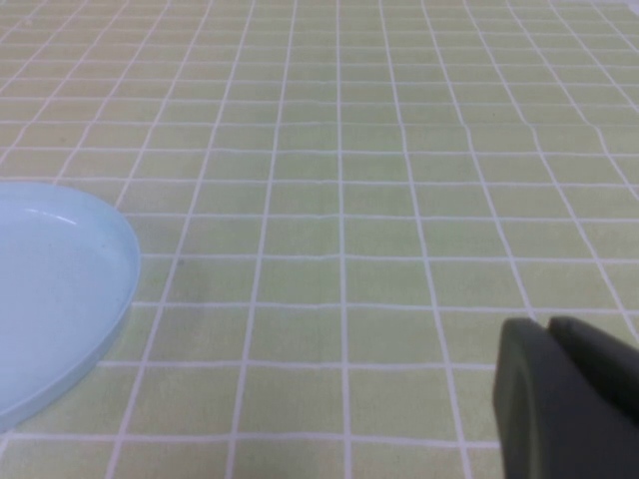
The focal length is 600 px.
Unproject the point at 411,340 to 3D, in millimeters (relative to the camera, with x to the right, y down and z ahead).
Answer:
(47, 44, 302)

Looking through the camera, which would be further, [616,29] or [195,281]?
[616,29]

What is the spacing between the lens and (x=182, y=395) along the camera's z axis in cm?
27.8

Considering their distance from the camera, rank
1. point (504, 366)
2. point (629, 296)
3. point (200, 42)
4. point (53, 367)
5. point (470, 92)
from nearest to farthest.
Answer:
point (504, 366) → point (53, 367) → point (629, 296) → point (470, 92) → point (200, 42)

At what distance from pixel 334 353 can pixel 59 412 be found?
0.418ft

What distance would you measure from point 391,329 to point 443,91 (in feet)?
0.883

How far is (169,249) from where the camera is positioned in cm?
35.4

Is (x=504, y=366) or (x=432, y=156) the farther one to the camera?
(x=432, y=156)

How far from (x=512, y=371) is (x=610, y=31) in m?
0.593

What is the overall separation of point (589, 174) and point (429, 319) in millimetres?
182

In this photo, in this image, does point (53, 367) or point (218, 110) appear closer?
point (53, 367)

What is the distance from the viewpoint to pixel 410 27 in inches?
23.79

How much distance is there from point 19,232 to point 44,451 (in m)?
0.148

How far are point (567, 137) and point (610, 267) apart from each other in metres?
0.141

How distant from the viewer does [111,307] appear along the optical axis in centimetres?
31.1

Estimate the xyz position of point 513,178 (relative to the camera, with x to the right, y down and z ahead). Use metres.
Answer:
(0.132, -0.050, 0.409)

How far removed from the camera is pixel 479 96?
49.6cm

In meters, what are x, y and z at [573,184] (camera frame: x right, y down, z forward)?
(0.169, -0.045, 0.403)

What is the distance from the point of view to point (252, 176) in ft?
1.345

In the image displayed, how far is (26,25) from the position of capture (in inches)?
23.95

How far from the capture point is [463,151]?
0.434 metres

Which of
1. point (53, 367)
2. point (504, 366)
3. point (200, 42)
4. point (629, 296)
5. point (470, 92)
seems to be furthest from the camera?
point (200, 42)

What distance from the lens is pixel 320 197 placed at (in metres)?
0.393
